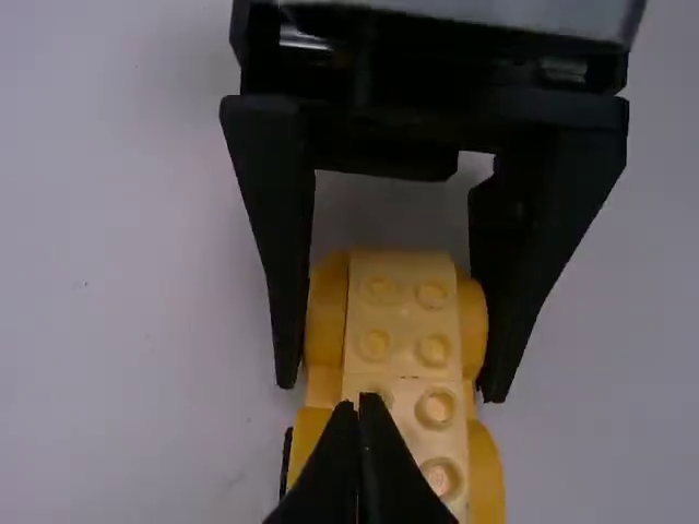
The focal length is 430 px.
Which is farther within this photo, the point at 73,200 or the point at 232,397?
the point at 73,200

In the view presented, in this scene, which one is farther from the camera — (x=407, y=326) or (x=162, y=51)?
(x=162, y=51)

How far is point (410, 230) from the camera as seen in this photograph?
0.597ft

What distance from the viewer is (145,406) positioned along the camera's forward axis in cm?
13.8

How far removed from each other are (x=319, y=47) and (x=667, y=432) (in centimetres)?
17.3

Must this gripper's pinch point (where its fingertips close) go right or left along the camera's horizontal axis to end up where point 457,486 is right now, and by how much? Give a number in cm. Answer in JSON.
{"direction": "right", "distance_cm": 2.2}

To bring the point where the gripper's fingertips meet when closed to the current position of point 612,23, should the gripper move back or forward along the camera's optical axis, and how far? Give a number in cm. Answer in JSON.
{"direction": "back", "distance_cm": 3.2}

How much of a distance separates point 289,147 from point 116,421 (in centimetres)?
10.5

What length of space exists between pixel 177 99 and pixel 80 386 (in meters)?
0.14

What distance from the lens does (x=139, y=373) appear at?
0.14m

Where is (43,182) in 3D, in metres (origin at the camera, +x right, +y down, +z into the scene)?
(-0.130, -0.034, 0.173)

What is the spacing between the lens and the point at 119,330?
14.9 centimetres

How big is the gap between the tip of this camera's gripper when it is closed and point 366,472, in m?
0.03

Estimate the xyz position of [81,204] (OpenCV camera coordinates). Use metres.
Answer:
(-0.112, -0.025, 0.171)

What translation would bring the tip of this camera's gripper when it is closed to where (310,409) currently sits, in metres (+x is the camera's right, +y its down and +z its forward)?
(-0.013, 0.002, 0.014)

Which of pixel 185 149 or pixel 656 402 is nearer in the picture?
pixel 656 402

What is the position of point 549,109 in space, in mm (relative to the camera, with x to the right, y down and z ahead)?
(45, -37, 101)

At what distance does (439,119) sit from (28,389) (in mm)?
151

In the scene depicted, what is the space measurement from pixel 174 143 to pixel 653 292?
0.22 m

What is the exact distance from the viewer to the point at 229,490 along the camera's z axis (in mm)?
129

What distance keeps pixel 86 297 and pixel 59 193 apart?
0.166ft

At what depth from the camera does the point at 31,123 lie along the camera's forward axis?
187mm

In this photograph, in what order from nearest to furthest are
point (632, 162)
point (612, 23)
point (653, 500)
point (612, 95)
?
point (612, 23) → point (612, 95) → point (653, 500) → point (632, 162)

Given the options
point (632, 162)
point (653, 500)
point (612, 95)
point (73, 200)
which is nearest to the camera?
point (612, 95)

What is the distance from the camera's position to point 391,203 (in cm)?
18.8

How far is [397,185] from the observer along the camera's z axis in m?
0.19

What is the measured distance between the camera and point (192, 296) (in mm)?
158
